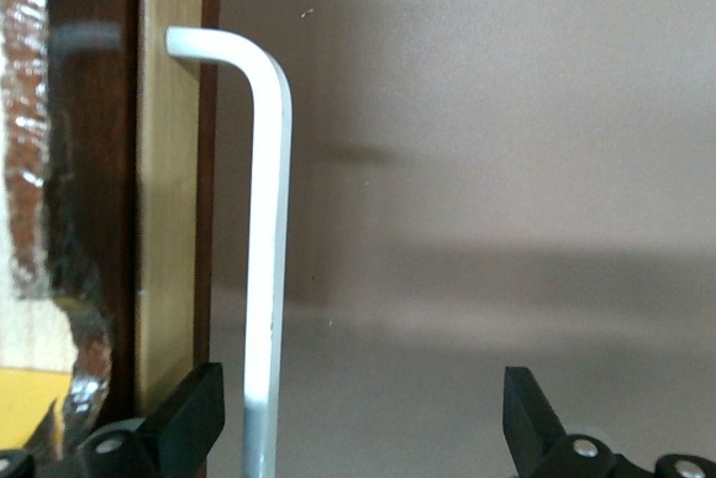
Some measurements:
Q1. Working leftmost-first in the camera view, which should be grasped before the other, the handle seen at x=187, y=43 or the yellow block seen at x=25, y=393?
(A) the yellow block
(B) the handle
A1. (A) the yellow block

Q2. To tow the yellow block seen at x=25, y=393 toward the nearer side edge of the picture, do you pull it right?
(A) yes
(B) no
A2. (B) no

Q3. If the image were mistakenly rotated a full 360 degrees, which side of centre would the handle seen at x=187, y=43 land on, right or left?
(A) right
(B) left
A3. (B) left

